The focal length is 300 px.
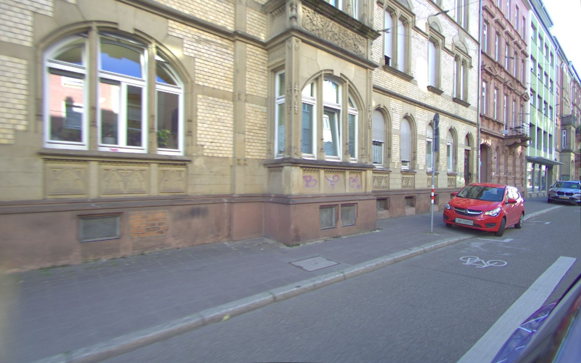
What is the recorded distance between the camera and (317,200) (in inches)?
277

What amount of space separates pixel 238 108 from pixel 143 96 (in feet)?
6.46

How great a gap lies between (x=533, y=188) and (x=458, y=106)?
1724 centimetres

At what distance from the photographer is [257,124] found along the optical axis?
726cm

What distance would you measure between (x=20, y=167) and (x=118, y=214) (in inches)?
60.9

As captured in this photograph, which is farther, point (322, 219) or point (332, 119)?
point (332, 119)

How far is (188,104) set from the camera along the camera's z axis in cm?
632

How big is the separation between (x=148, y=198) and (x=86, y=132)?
5.03ft

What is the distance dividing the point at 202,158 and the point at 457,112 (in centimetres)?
1413

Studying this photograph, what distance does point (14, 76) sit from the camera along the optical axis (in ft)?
14.7

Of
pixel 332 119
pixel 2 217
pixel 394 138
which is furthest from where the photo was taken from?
pixel 394 138

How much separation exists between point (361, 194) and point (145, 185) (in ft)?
17.5

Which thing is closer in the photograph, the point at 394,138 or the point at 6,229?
the point at 6,229

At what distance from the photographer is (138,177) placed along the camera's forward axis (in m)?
5.68

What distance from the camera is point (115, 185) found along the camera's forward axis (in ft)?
17.9

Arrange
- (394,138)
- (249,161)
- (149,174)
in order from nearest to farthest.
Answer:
(149,174), (249,161), (394,138)

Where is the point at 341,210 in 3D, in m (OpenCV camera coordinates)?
(1.41, 0.80, 7.66)

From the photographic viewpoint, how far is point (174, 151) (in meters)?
6.35

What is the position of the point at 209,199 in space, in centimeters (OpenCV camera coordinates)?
(-165, 45, 649)

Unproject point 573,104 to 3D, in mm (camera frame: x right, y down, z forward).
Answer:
(39665, -9721, 41507)

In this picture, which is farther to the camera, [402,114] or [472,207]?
[402,114]

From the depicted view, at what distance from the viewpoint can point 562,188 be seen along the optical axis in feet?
68.1

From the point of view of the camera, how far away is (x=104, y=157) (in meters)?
5.25
